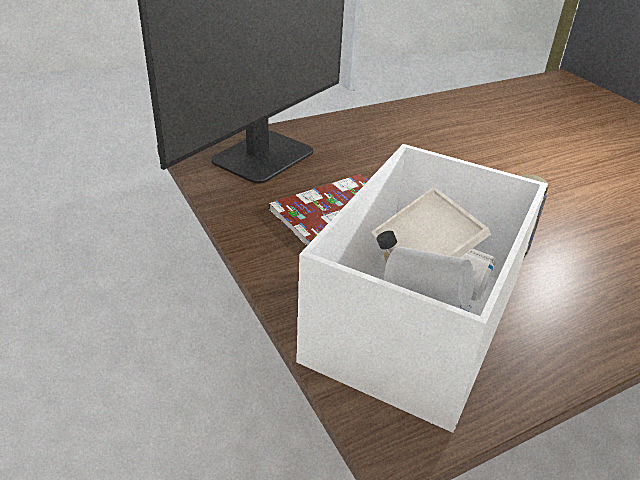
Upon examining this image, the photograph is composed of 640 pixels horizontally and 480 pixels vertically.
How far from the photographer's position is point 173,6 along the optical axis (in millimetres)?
1054

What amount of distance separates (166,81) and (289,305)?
1.586ft

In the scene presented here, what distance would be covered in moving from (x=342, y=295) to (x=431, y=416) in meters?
0.225

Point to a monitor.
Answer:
[237, 75]

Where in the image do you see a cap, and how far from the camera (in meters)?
(386, 240), 0.911 meters

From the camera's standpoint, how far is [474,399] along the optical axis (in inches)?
35.07

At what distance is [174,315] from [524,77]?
4.774ft

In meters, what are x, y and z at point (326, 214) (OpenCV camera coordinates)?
(0.014, -0.054, 1.238)

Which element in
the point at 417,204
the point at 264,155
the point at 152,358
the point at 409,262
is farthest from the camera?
the point at 152,358

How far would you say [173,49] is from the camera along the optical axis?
1093 mm

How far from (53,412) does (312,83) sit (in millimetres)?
1219

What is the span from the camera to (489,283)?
1104 mm

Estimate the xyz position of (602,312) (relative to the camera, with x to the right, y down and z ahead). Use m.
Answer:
(0.510, 0.131, 1.058)

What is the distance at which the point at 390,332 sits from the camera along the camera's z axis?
2.612 ft

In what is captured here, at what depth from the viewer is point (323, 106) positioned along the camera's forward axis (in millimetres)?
3545

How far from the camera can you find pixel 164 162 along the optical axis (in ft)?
3.899

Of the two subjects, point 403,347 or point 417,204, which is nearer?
point 403,347

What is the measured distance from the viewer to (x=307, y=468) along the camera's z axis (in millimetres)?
1631

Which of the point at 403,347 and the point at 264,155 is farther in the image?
the point at 264,155
